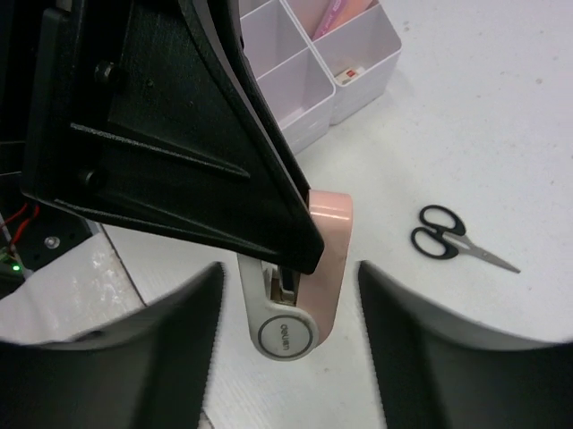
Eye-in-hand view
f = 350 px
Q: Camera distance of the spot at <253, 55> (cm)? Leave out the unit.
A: 37.4
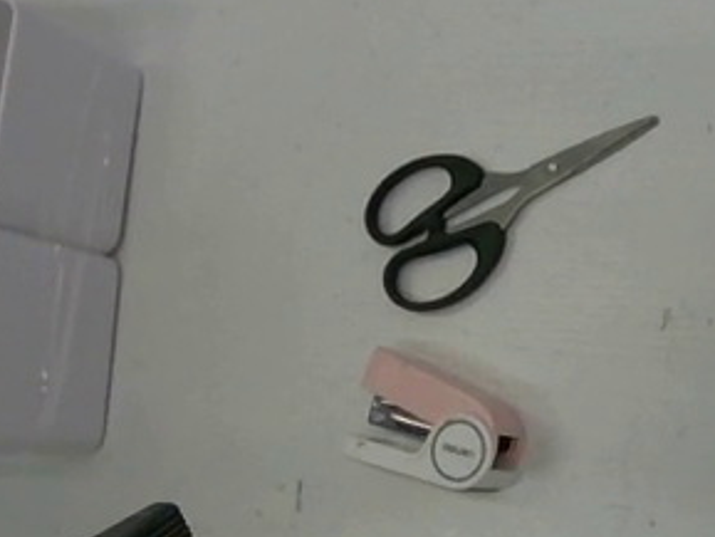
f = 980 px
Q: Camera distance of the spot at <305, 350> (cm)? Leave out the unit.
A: 39.9
